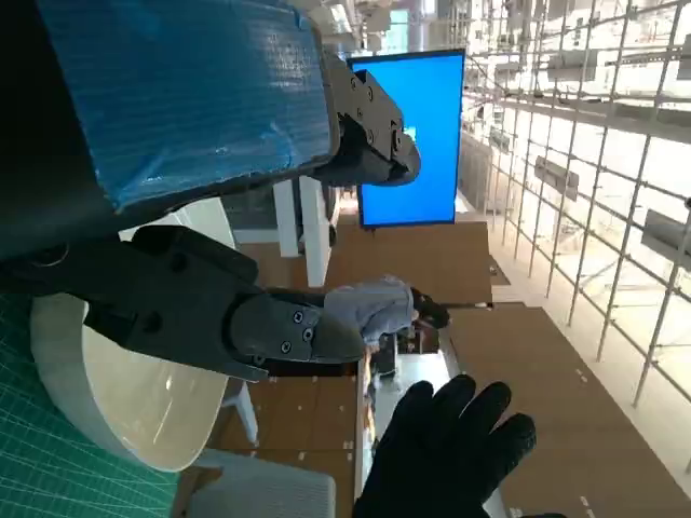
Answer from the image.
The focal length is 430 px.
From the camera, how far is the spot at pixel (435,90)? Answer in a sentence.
The scene depth at the spot at pixel (435,90) is 1.152m.

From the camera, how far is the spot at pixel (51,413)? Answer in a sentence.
The scene depth at the spot at pixel (51,413) is 0.252m.

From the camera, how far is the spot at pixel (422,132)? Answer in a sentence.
The scene depth at the spot at pixel (422,132) is 1.199m.

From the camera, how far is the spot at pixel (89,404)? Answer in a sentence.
The scene depth at the spot at pixel (89,404) is 0.224m.

